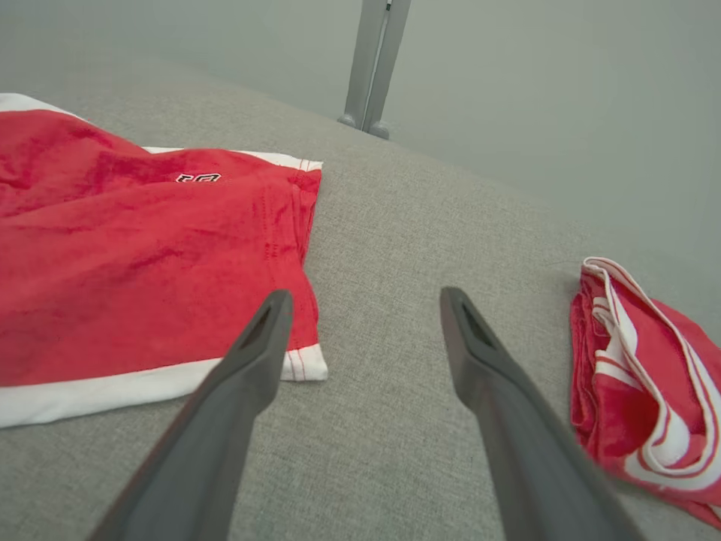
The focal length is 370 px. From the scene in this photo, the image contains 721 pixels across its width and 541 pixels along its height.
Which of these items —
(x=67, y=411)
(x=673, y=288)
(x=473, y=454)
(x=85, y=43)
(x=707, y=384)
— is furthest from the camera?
(x=85, y=43)

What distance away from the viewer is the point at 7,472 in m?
0.142

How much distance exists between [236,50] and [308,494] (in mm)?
790

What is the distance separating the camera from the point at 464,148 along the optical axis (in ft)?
2.297

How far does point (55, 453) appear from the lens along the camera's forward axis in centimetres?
14.9

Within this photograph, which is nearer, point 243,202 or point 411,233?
point 243,202

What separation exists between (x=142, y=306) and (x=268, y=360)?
120mm

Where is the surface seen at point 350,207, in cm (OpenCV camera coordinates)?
(-0.9, -5.0, 29.0)

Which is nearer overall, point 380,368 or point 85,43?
point 380,368

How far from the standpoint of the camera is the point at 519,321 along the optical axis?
251 mm

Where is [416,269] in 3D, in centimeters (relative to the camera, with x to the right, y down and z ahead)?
(3.8, -0.1, 26.0)

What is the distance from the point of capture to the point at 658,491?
7.37 inches

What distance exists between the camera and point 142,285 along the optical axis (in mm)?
173

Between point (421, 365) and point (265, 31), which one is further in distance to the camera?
point (265, 31)

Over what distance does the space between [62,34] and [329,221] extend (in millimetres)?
454

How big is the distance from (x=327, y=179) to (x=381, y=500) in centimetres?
23.5

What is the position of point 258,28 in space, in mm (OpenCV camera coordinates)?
(-188, -446, 666)

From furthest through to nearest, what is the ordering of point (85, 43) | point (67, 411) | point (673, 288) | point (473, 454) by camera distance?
point (85, 43)
point (673, 288)
point (473, 454)
point (67, 411)

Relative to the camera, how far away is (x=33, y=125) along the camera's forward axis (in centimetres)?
22.6

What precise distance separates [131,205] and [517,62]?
0.611 meters

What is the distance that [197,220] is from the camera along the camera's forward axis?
7.62 inches

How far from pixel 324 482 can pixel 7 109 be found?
0.306 m

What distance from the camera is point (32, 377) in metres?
0.155
